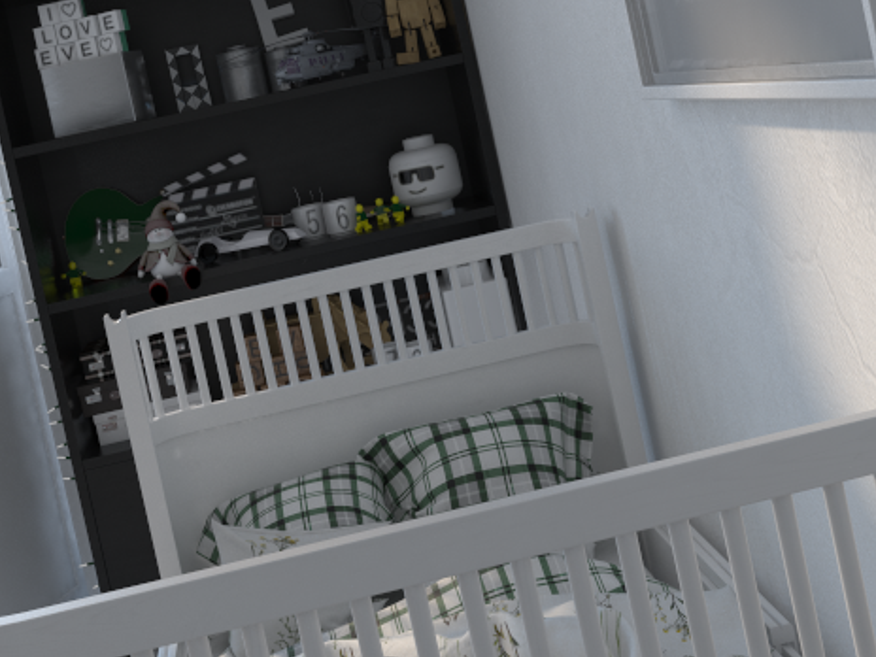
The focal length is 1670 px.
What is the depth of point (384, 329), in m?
3.52
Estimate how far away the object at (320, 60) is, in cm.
334.5
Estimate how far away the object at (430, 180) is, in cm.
338.0
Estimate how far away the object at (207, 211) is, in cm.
344.5
